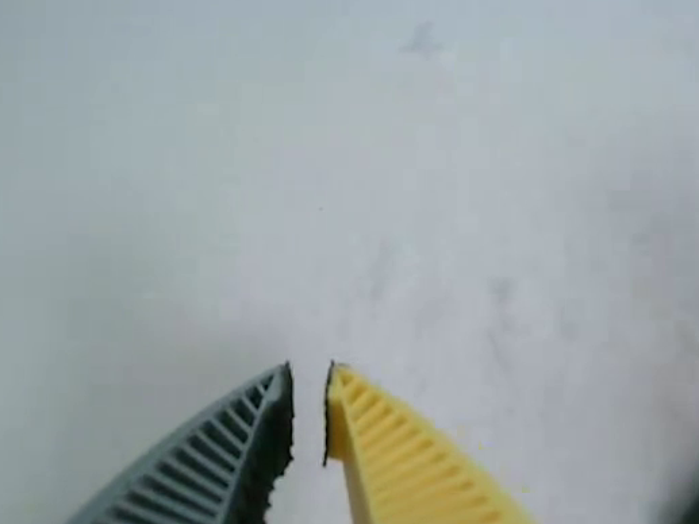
**Could you work out the distance between the spot at (x=556, y=249) and the spot at (x=682, y=79)?
[1] 20.9 centimetres
[2] 7.3 centimetres
[3] 10.4 centimetres
[4] 14.7 centimetres**
[3]

**Compute the depth of the spot at (x=698, y=101) in camera coordinates.
[1] 25.0 centimetres
[2] 15.9 centimetres
[3] 6.5 centimetres
[4] 10.1 centimetres**
[1]

**Say the depth of the spot at (x=406, y=168).
[1] 7.5 centimetres
[2] 24.4 centimetres
[3] 13.5 centimetres**
[2]

**Can you tell me which is farther away, the spot at (x=253, y=353) or the spot at (x=184, y=223)?
[1] the spot at (x=253, y=353)
[2] the spot at (x=184, y=223)**
[2]

**please estimate depth for the spot at (x=556, y=249)
[1] 36.0 centimetres
[2] 21.9 centimetres
[3] 13.3 centimetres**
[2]

**What is the distance between the camera and the spot at (x=682, y=79)?
[1] 25.7 centimetres
[2] 13.0 centimetres**
[1]

**So how far is the spot at (x=698, y=101) from the spot at (x=406, y=168)?
[1] 7.5 centimetres
[2] 30.8 centimetres
[3] 19.3 centimetres
[4] 12.0 centimetres**
[4]

